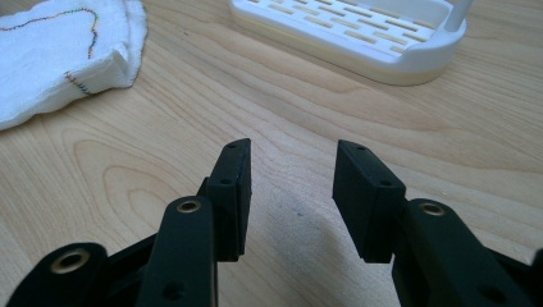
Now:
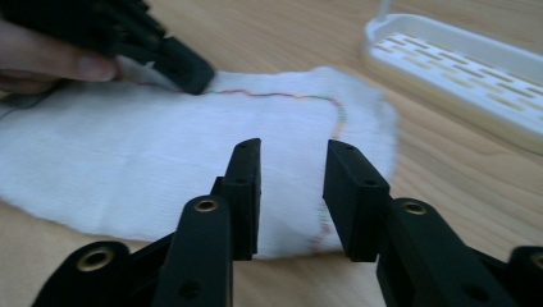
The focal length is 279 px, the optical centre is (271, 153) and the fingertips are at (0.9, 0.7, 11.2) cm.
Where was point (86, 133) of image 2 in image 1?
out of view
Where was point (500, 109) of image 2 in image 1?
[355, 44]
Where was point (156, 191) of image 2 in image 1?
out of view
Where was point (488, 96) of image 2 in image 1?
[346, 33]
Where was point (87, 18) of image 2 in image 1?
out of view
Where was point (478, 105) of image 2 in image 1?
[334, 43]
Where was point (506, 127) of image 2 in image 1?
[360, 61]
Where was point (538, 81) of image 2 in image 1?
[395, 12]
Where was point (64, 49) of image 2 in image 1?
out of view
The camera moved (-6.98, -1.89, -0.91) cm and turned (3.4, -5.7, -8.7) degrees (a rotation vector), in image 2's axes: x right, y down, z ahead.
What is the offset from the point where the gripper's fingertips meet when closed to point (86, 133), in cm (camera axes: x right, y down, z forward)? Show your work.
Same point in image 1: out of view, so can't triangulate
Depth ~ 18.6 cm
Right of the camera = (x - centre x) * depth / focal length = (86 - 271) * 18.6 / 279 = -12.3 cm
Down from the camera = (y - centre y) * depth / focal length = (133 - 153) * 18.6 / 279 = -1.3 cm
From the fingertips = (right, down, depth) - fingertips = (-12.3, -1.3, 18.6) - (0.9, 0.7, 11.2) = (-13.2, -2.0, 7.4) cm
If I closed now, would that point be between the fingertips? no
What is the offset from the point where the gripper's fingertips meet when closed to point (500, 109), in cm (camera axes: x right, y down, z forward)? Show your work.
Same point in image 1: (355, 44)
Lens distortion: small
With the camera's turn undone = (355, 44) rotated by (-3.4, 5.7, 8.7) degrees = (399, 75)
Parallax in x = 399 - 500 = -101 px
Pixels from centre = 399 - 271 = 128 px
Depth = (focal length * move right - pixels from centre * move ahead) / parallax = (279 * (-6.98) - 128 * (-0.91)) / (-101) = (-1947.42 - (-116.48)) / (-101) = -1830.94 / (-101) = 18.1 cm
Right of the camera ~ 15.0 cm
Down from the camera ~ -2.9 cm
From the fingertips = (right, down, depth) - fingertips = (15.0, -2.9, 18.1) - (0.9, 0.7, 11.2) = (14.1, -3.6, 6.9) cm
If I closed now, would that point be between the fingertips? no
